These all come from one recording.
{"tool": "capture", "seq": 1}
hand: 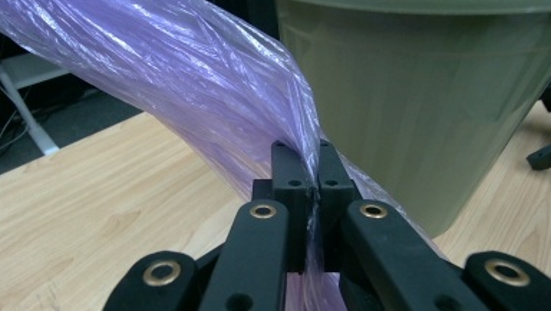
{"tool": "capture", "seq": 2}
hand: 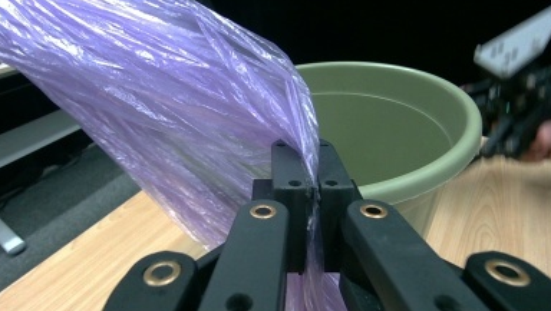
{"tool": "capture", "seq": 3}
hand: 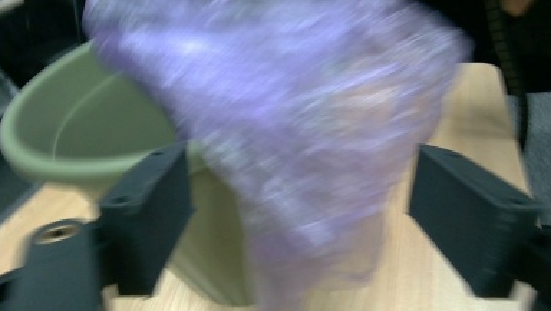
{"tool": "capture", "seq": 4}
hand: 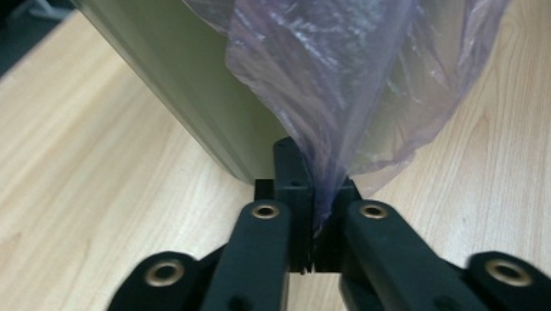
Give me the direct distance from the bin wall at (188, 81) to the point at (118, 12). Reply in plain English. Estimated: 3.5 cm.
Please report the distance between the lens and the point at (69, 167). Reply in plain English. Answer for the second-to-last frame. The camera is 13.4 cm from the point at (69, 167).
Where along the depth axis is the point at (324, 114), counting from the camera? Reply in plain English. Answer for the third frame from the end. About 33.5 cm.
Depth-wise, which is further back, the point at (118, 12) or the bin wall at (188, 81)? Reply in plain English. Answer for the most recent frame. The bin wall at (188, 81), it's more distant.
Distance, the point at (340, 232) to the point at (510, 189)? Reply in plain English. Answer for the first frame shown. I'd say 32.0 cm.
